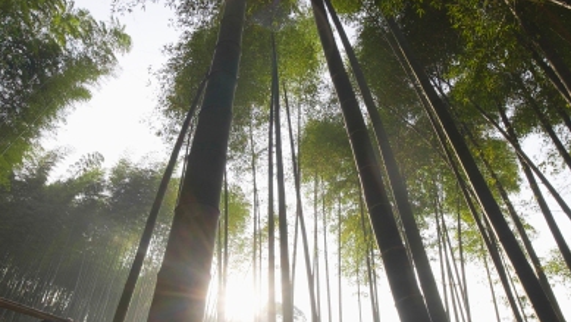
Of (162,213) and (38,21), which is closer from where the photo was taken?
(38,21)

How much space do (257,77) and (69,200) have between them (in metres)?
11.3

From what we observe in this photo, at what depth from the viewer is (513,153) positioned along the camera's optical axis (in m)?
6.32

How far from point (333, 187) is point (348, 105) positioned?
5.33m

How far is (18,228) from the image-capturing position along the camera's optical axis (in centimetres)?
1228

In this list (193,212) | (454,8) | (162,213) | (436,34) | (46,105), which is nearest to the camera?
(193,212)

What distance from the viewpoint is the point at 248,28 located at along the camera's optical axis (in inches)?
201

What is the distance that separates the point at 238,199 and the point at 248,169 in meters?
1.04

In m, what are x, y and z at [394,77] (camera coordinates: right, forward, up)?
(1.41, 5.27, 1.09)

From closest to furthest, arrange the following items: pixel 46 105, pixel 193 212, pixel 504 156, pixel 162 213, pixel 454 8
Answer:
pixel 193 212 → pixel 454 8 → pixel 504 156 → pixel 46 105 → pixel 162 213

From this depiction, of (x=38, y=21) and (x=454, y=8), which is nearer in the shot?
(x=454, y=8)

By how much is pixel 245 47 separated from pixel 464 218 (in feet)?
14.9

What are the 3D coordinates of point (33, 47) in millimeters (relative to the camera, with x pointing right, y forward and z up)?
(-4841, 7015, 2136)

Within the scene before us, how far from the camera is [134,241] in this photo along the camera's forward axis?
43.1ft

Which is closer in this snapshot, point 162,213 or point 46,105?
point 46,105

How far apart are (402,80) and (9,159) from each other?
8360mm

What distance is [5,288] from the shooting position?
12902 mm

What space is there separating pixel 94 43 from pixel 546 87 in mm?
7262

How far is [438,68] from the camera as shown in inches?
204

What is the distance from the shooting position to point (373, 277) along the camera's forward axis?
625 cm

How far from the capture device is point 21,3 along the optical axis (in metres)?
5.65

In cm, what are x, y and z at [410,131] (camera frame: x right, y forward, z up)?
(184, 593, 41)

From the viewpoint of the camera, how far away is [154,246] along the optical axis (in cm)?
1292
